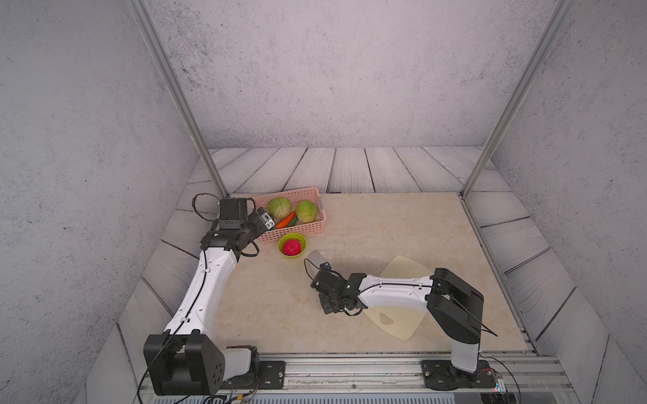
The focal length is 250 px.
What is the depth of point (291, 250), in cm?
96.3
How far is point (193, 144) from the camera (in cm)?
102.5
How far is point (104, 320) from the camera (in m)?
0.611
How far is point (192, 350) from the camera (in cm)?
38.6
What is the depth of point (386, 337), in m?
0.818
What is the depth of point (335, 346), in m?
0.804
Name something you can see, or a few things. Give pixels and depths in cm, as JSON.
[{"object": "lime green bowl", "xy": [283, 238], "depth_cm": 101.6}, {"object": "red pomegranate", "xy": [292, 247], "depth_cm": 96.7}]
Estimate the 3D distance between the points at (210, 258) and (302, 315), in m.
0.459
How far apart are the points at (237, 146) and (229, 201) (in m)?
0.560
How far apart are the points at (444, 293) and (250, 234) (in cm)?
48.6
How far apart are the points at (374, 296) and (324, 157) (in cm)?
70.1
